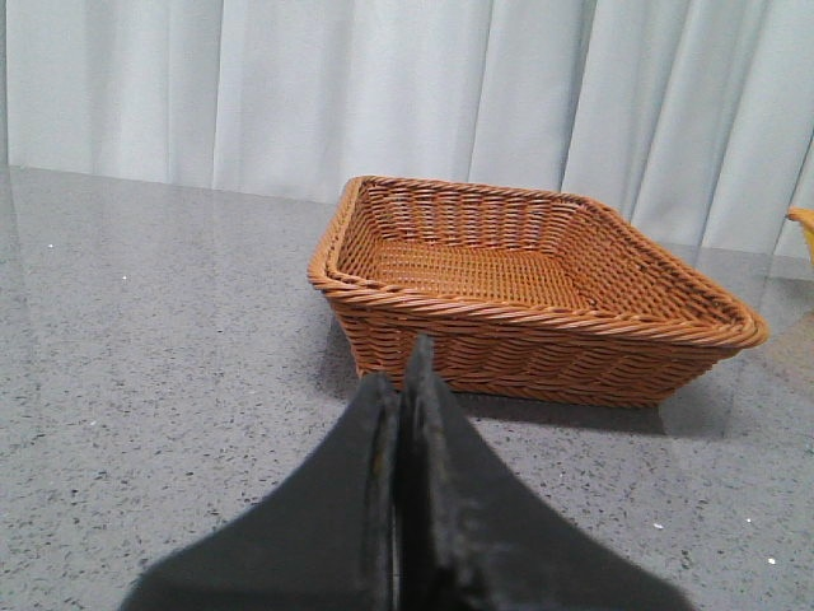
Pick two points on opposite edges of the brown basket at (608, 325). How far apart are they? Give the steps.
Real size ≈ 23.6 cm
Edge pixels: (309, 269), (760, 319)
Size in pixels = √((760 - 309)² + (319 - 269)²) = 454 px
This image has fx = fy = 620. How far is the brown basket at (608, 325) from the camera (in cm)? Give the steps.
Depth = focal length × real size / size in pixels = 620 × 23.6 / 454 = 32.2 cm
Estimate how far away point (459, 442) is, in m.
0.089
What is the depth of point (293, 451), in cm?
28.4
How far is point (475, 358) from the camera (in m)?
0.323
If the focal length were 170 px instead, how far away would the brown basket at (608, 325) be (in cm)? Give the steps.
Depth = focal length × real size / size in pixels = 170 × 23.6 / 454 = 8.8 cm
